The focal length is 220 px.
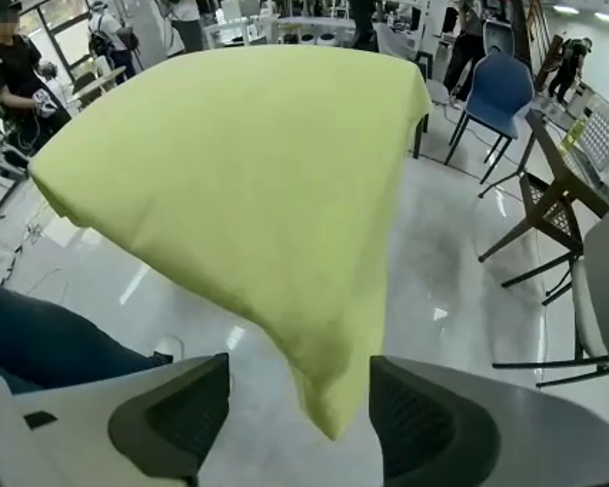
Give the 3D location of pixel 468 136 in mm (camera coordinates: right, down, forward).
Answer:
(1706, -1122, 1868)

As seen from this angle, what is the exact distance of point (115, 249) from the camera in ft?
3.992

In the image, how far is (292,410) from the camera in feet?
2.590

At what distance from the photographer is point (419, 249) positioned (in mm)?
1186

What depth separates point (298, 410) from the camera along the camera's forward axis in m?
0.790

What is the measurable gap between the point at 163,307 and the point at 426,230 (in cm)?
158.9

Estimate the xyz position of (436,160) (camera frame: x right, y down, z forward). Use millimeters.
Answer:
(1099, -692, 1617)

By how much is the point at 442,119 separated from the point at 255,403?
2967 millimetres

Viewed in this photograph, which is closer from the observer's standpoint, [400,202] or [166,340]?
[166,340]

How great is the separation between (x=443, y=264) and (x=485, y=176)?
980mm

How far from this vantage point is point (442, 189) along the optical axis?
1.447 meters

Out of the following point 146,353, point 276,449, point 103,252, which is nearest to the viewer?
point 276,449

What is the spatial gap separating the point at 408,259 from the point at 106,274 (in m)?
1.890

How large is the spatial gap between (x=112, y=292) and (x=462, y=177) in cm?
263.9

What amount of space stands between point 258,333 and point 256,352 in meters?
0.088

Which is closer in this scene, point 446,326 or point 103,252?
point 446,326

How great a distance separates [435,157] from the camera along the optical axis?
1638mm

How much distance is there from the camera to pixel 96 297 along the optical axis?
102.1 cm

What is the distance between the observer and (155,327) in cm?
95.6

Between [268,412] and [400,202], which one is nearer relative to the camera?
[268,412]

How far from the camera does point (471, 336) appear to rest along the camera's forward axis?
3.028ft

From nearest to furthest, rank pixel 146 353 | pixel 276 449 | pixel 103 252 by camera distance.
pixel 276 449, pixel 146 353, pixel 103 252

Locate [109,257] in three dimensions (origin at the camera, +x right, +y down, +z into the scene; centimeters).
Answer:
(-136.9, 8.8, 120.2)
